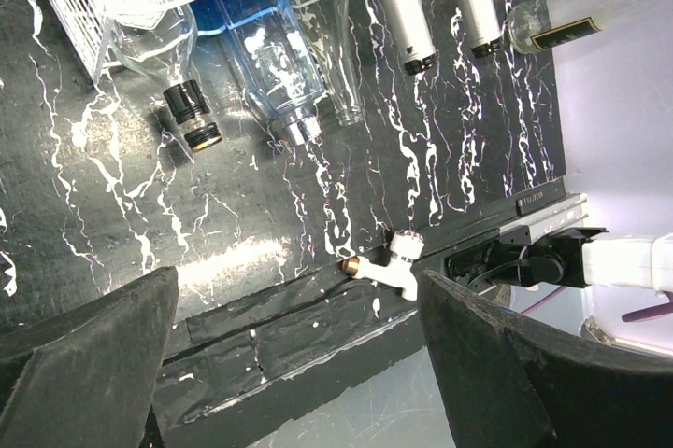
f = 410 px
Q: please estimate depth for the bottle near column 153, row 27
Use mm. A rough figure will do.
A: 319 mm or so.
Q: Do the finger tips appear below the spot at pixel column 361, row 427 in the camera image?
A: No.
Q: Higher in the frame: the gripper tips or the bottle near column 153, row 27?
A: In the frame, the bottle near column 153, row 27 appears higher than the gripper tips.
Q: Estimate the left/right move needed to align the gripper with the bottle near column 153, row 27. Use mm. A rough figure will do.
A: Maybe 116 mm to the left.
